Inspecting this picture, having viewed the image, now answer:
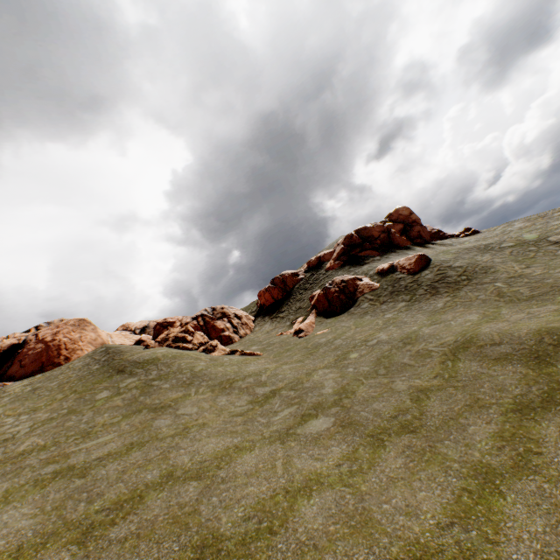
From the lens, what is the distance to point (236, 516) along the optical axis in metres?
7.21

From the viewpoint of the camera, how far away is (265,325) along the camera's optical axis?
3541 centimetres

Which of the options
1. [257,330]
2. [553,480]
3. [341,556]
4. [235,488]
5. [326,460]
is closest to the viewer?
[341,556]

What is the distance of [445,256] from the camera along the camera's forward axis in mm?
26172

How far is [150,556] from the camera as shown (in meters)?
6.57

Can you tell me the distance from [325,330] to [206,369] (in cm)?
1080

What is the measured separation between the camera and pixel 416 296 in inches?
894

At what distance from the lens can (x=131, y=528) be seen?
7.42m

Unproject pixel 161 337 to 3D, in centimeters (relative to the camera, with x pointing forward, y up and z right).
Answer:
(2762, -565, -1170)

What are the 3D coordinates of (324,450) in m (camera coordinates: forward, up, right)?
(9.58, -5.82, 1.51)

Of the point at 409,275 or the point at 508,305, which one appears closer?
the point at 508,305

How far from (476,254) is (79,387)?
33091 millimetres

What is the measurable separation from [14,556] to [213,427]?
6406mm

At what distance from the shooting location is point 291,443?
10266 millimetres

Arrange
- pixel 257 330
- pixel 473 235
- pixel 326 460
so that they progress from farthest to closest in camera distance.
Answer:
pixel 473 235 > pixel 257 330 > pixel 326 460

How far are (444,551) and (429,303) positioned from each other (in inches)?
696

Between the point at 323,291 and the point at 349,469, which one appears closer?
the point at 349,469

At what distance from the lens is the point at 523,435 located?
7.85 m

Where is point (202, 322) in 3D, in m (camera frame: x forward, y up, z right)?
(34.00, -5.15, -9.40)

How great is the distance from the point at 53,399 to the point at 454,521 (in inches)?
869

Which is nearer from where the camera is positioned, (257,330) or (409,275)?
(409,275)

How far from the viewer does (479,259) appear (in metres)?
23.5

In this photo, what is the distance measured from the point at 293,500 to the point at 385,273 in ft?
79.4
